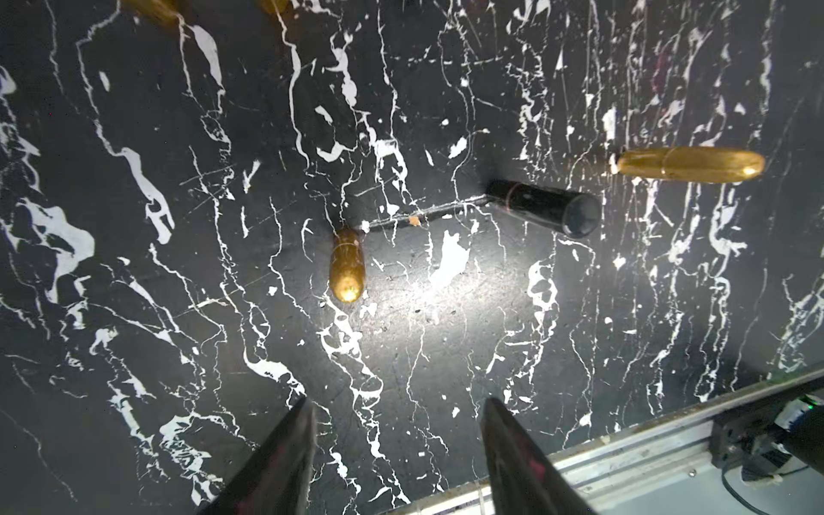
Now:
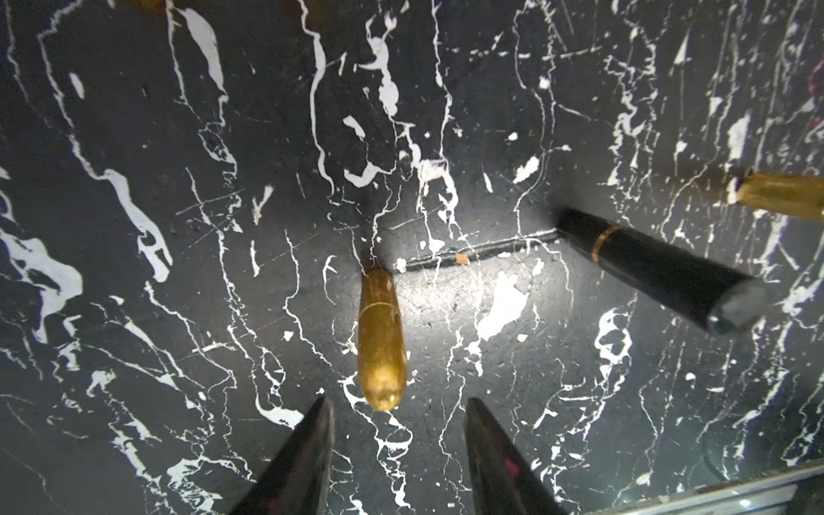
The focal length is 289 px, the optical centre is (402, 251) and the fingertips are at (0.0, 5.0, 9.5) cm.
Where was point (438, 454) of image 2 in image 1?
[407, 402]
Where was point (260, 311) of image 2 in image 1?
[248, 269]
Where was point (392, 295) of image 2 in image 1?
[356, 242]
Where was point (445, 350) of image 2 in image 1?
[406, 301]
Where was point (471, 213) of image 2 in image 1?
[418, 182]
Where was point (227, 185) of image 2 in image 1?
[222, 160]
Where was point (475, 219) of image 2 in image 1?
[422, 187]
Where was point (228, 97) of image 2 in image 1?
[225, 91]
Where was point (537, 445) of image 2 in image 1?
[491, 390]
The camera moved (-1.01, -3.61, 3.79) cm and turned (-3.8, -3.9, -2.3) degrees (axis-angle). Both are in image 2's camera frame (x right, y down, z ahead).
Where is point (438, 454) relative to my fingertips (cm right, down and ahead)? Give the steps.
In image 1: (407, 402)
Lens distortion: small
Corrected for the turn = (407, 402) rotated by (3.8, 3.9, 2.3) degrees = (421, 379)
Parallax in y = 379 - 454 = -75 px
Pixels from centre = 379 - 251 = 128 px
Depth = (focal length * move down - pixels from centre * move ahead) / parallax = (289 * (-3.61) - 128 * 3.79) / (-75) = (-1043.29 - 485.12) / (-75) = -1528.41 / (-75) = 20.4 cm
Right of the camera ~ 2.5 cm
Down from the camera ~ 13.5 cm
From the fingertips = (right, down, depth) - fingertips = (2.5, 13.5, 20.4) - (0.0, 5.0, 9.5) = (2.5, 8.5, 10.9) cm
Would the fingertips close on that exact spot? no
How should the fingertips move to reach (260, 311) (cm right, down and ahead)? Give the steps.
In image 1: (248, 269)
Lens distortion: small
Corrected for the turn = (248, 269) rotated by (3.8, 3.9, 2.3) degrees = (272, 244)
Parallax in y = 244 - 311 = -67 px
Pixels from centre = 244 - 251 = -7 px
Depth = (focal length * move down - pixels from centre * move ahead) / parallax = (289 * (-3.61) - (-7) * 3.79) / (-67) = (-1043.29 - (-26.53)) / (-67) = -1016.76 / (-67) = 15.2 cm
Right of the camera ~ -7.5 cm
Down from the camera ~ 3.0 cm
From the fingertips = (right, down, depth) - fingertips = (-7.5, 3.0, 15.2) - (0.0, 5.0, 9.5) = (-7.5, -2.0, 5.7) cm
Would the fingertips close on that exact spot? no
